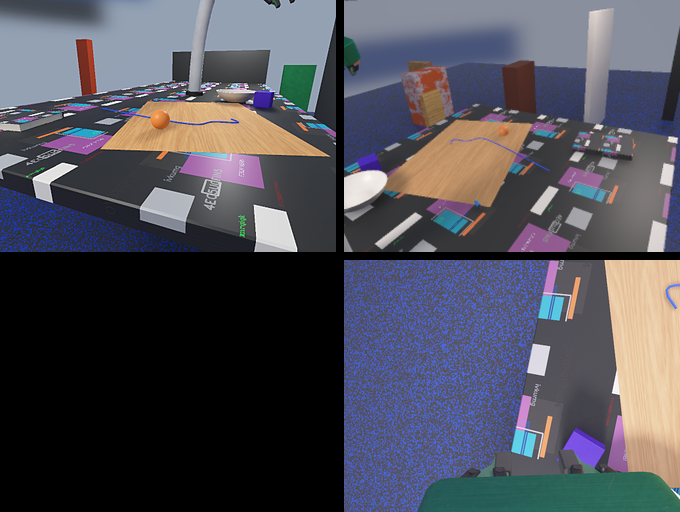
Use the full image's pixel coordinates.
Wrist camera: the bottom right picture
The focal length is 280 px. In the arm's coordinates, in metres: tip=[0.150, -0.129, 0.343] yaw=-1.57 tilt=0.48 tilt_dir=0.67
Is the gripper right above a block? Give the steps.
Block: pixel (585, 447)
Going straight down, the gripper lands at: (577, 422)
Gap right in the picture ~ 0.015 m
Gap up in the picture ~ -0.033 m
Picture right, in the arm's axes = (cos(yaw), sin(yaw)) = (cos(-1.57), sin(-1.57)) = (0.001, -1.000)
Picture up, in the arm's axes = (-sin(yaw), cos(yaw)) = (1.000, 0.001)
Move = gap right * picture right + gap up * picture up = 0.015 * (0.001, -1.000) + (-0.033) * (1.000, 0.001) = (-0.033, -0.015) m
Goal = tip + move = (0.150, -0.129) + (-0.033, -0.015) = (0.117, -0.144) m
Distance to move = sqrt((-0.033)**2 + (-0.015)**2) = 0.036 m
Lined up (within 0.02 m)? 0.036 >= 0.02, so no
